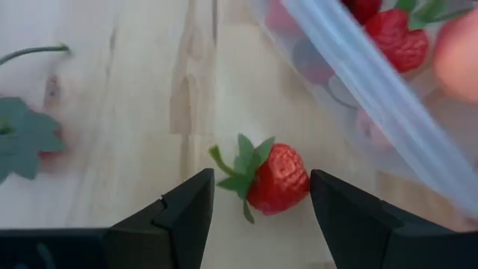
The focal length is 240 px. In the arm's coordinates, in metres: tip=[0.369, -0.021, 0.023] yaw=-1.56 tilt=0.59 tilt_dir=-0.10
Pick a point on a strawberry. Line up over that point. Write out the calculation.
Strawberry: at (278, 179)
Where the gripper would land: (263, 179)
Error right in the picture ≈ 0.004 m
Error up in the picture ≈ -0.001 m
Picture right, in the arm's axes = (cos(yaw), sin(yaw)) = (cos(-1.56), sin(-1.56)) = (0.011, -1.000)
Picture up, in the arm's axes = (-sin(yaw), cos(yaw)) = (1.000, 0.011)
Move = error right × picture right + error up × picture up = 0.004 × (0.011, -1.000) + (-0.001) × (1.000, 0.011) = (-0.001, -0.004) m
New position = tip + move = (0.369, -0.021) + (-0.001, -0.004) = (0.368, -0.025) m
Length of the move = √((-0.001)² + (-0.004)²) = 0.004 m
Lined up already (within 0.02 m)? 0.004 < 0.02, so yes
